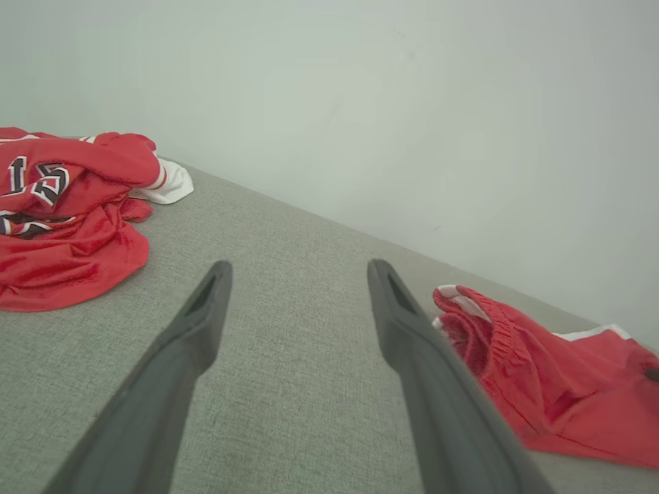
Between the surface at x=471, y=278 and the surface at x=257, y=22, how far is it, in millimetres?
509 millimetres
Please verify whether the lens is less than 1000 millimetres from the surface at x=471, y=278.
Yes
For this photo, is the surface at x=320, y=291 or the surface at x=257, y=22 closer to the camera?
The surface at x=320, y=291
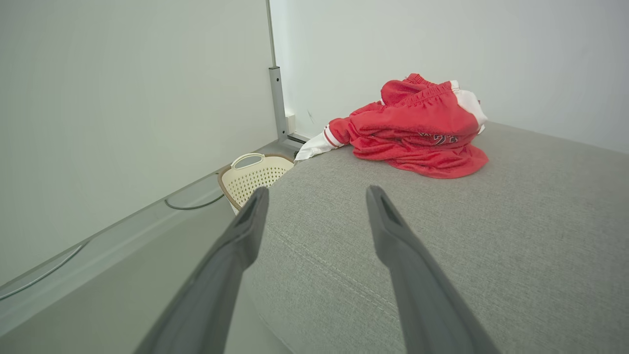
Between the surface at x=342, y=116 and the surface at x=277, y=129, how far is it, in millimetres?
307 millimetres
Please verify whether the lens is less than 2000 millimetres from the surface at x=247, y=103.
Yes
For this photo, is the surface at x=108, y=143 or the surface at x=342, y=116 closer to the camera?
The surface at x=108, y=143
